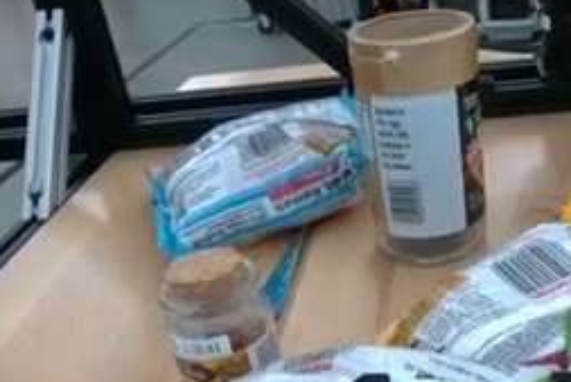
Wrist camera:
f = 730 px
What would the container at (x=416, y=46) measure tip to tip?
Approx. 119 mm.
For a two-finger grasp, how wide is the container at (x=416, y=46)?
Approx. 48 mm.
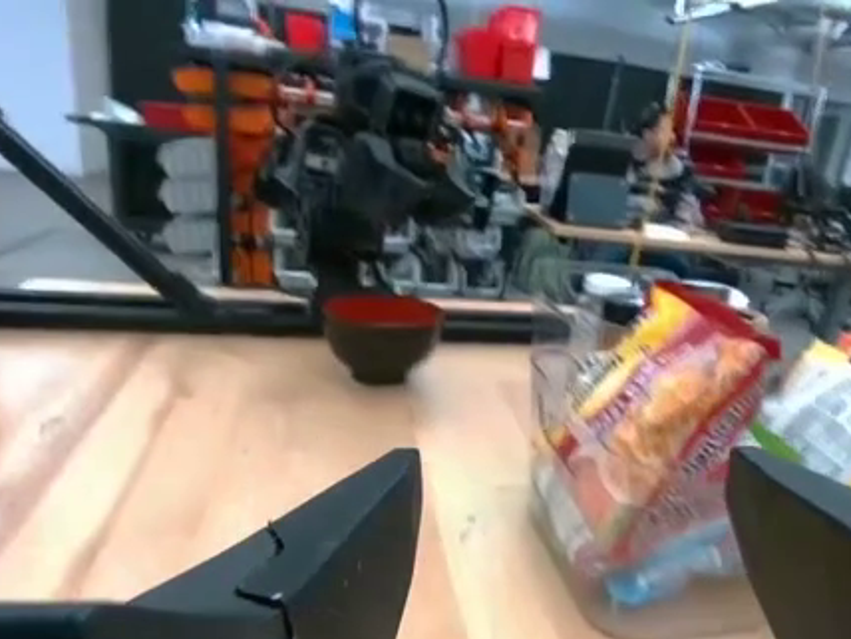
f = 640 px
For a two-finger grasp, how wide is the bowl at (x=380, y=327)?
Approx. 97 mm.
